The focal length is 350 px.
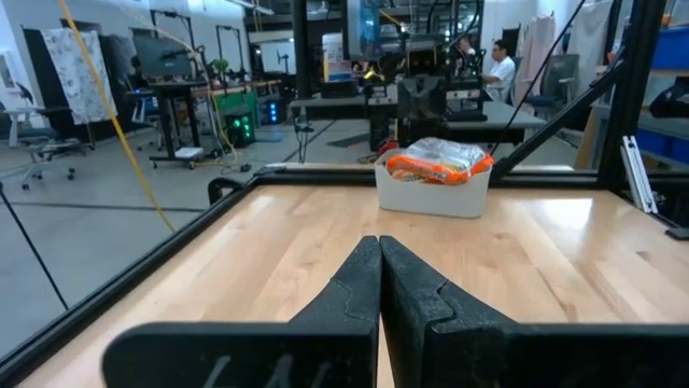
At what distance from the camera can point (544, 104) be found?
15.184ft

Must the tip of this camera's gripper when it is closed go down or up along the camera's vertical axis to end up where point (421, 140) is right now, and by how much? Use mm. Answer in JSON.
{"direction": "up", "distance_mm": 122}

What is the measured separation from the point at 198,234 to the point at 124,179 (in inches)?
150.98

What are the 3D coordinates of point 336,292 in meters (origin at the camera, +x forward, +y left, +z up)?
(0.070, 0.002, -0.019)

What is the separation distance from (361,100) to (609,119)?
664 mm

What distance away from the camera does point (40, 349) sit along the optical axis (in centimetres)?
31.6

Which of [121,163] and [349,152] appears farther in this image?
[121,163]

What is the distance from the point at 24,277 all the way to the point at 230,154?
9.085 feet

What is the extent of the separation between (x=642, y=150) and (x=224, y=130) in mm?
4257

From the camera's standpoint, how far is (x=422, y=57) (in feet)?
1.77

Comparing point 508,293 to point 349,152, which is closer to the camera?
point 508,293

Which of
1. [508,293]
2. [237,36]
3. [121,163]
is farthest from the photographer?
[237,36]

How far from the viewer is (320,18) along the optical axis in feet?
3.78

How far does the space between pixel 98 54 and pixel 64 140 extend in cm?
127.6

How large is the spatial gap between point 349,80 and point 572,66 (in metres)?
4.59

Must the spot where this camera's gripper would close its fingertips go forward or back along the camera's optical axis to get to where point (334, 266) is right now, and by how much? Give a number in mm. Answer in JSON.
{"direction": "forward", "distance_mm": 343}

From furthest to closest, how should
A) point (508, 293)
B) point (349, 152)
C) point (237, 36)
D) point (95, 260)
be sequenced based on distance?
point (237, 36) → point (349, 152) → point (95, 260) → point (508, 293)

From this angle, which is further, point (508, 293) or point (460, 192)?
point (460, 192)

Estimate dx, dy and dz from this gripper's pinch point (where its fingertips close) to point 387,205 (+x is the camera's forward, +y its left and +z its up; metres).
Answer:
(0.507, -0.060, 0.006)

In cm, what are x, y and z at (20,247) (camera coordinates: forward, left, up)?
(229.8, 217.3, -33.1)

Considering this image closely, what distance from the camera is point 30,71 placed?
176.03 inches

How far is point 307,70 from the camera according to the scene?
113.7cm

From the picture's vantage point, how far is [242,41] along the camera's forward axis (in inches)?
188.52

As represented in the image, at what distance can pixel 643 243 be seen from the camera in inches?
18.76

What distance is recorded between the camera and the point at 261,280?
0.43 metres

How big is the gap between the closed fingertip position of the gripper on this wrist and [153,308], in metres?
0.37

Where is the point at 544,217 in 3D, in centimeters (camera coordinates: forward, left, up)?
(56.9, -32.3, -3.2)
